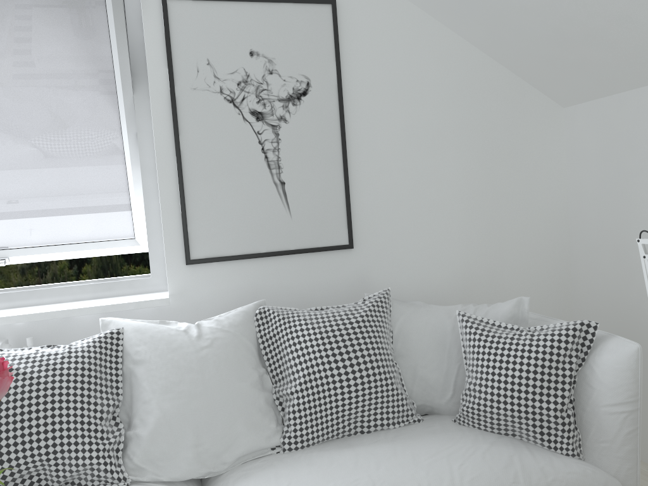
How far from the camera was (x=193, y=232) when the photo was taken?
228 centimetres

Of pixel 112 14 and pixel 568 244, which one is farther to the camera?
pixel 568 244

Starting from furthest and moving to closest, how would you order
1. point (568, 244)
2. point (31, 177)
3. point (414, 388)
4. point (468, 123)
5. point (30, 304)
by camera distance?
1. point (568, 244)
2. point (468, 123)
3. point (31, 177)
4. point (30, 304)
5. point (414, 388)

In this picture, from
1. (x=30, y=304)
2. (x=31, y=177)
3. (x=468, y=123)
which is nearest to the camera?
(x=30, y=304)

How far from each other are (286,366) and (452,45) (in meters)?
1.65

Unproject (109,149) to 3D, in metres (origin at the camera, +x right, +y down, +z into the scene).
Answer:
(-0.94, -0.41, 2.45)

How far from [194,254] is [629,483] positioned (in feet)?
5.56

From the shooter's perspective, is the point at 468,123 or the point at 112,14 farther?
the point at 468,123

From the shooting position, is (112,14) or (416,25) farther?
(416,25)

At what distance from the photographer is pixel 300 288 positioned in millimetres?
2426

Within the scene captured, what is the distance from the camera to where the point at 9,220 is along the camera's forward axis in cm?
250

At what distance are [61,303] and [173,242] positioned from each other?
0.52m

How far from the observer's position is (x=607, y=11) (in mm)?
1997

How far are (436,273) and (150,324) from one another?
132cm

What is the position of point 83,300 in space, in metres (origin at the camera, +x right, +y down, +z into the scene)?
(-0.99, 0.24, 2.31)

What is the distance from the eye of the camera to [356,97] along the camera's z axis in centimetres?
246

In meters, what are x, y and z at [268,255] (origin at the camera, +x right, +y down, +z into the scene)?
(-0.23, 0.05, 2.36)

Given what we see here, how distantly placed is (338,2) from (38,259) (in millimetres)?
1782

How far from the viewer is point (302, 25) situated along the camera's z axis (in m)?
2.37

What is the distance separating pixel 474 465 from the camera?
5.36 ft

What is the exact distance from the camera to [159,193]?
224cm

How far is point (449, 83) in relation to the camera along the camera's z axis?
2.58 m

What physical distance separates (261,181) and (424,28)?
3.38ft
